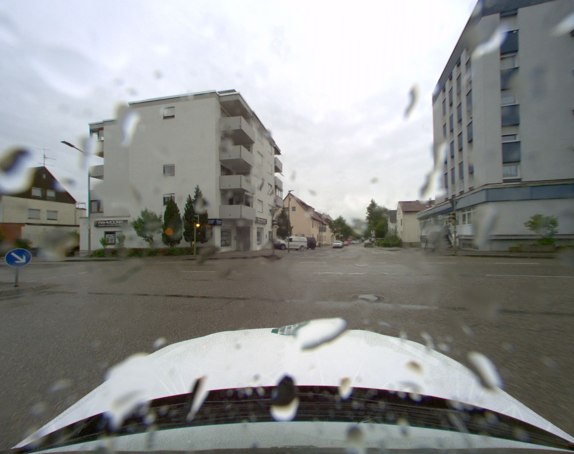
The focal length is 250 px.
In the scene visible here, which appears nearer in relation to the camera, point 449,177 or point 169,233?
point 169,233

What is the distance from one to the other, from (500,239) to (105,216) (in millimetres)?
35004

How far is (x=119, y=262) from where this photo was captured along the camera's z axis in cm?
1666

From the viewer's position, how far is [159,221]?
856 inches

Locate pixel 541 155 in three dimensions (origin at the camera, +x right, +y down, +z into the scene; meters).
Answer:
(18.53, -5.11, 18.45)

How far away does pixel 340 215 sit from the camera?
62689 mm

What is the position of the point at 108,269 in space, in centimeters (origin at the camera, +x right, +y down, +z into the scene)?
(-887, 212, 1261)

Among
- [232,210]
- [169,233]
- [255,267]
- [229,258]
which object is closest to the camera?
[255,267]

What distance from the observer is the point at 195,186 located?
23521 millimetres

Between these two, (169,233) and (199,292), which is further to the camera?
(169,233)

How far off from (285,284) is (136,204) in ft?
75.1

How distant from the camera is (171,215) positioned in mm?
20312

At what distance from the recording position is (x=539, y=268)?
928cm

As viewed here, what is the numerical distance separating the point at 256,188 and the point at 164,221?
10.7 m

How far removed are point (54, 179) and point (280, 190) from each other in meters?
29.8

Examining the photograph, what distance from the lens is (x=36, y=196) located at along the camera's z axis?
31.5 meters

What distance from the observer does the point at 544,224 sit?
14.9 meters

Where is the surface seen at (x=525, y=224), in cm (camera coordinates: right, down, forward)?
(1756, -19, 1858)

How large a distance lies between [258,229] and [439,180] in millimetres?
23145

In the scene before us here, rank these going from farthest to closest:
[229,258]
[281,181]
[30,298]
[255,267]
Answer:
[281,181], [229,258], [255,267], [30,298]

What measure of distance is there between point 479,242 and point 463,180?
6.62 metres

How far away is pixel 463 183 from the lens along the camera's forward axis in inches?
966
